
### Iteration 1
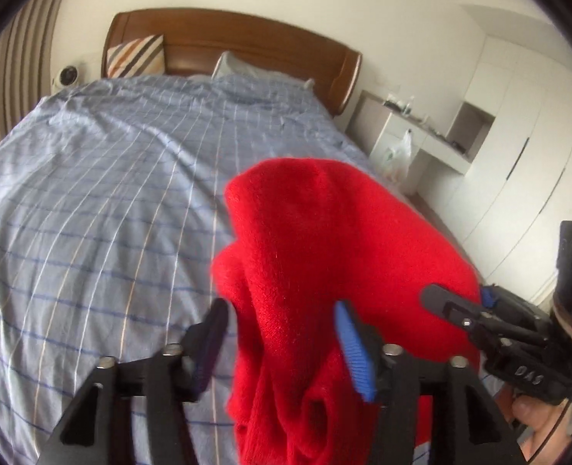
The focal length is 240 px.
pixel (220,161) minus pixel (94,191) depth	202 millimeters.

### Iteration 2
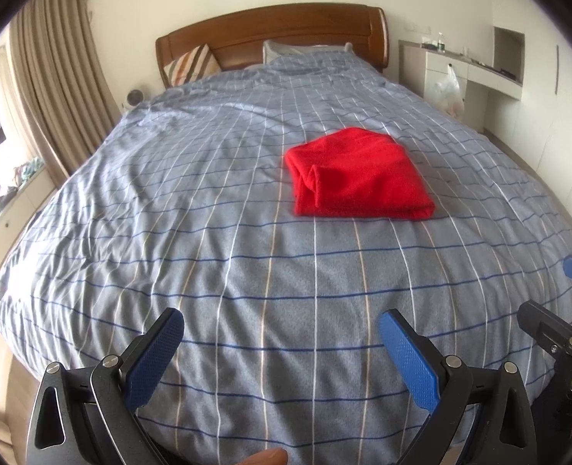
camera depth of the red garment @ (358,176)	298 millimeters.
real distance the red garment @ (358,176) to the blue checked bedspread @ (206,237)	217 millimeters.

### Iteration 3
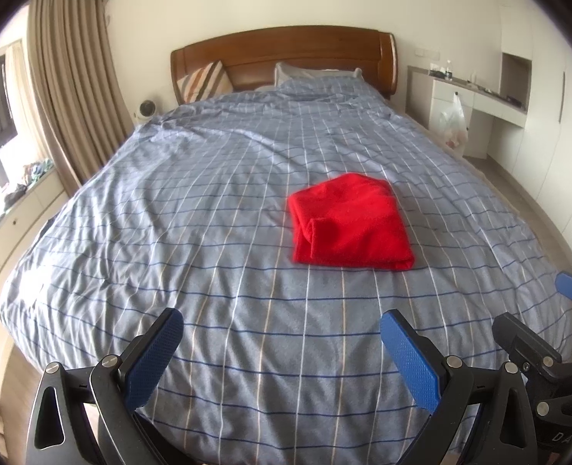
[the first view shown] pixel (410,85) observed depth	1608 millimeters.
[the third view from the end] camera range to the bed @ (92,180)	342 millimeters.
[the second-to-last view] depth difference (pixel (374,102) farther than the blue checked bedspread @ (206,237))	379 millimeters.
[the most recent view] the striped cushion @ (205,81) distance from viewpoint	1483 millimeters.
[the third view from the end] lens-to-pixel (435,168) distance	2168 millimeters.
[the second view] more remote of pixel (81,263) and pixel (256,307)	Pixel (81,263).
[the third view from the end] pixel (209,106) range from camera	857 millimeters.
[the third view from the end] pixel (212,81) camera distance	1071 millimeters.
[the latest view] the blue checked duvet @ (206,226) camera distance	450 millimeters.
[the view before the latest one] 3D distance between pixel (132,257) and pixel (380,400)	360 millimeters.
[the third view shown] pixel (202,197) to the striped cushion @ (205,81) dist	1512 millimeters.
